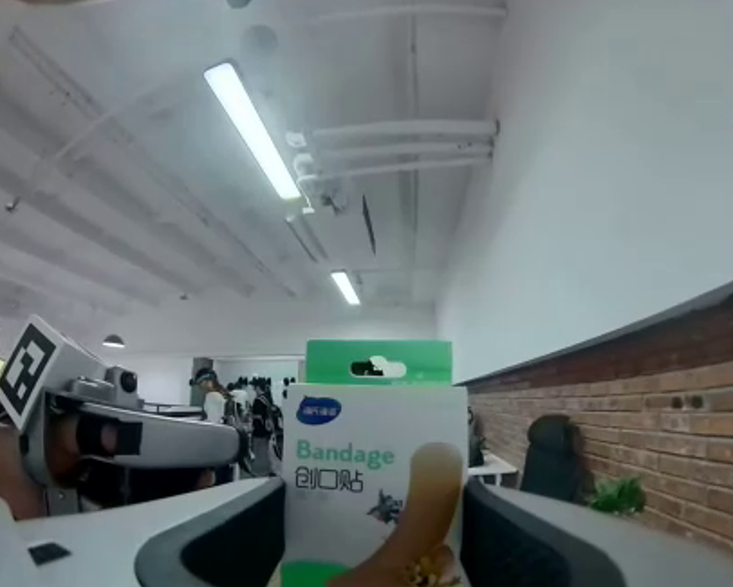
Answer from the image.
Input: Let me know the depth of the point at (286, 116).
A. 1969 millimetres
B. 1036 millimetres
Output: A
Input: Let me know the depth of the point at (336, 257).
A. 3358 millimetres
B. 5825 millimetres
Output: A
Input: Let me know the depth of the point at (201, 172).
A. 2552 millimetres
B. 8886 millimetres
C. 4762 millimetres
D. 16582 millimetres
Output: A
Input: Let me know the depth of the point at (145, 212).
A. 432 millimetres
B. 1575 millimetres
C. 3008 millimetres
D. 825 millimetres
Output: C
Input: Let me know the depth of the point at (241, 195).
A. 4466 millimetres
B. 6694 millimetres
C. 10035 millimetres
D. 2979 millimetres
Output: D
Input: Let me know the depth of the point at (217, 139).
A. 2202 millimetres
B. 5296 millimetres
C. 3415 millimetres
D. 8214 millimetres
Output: A
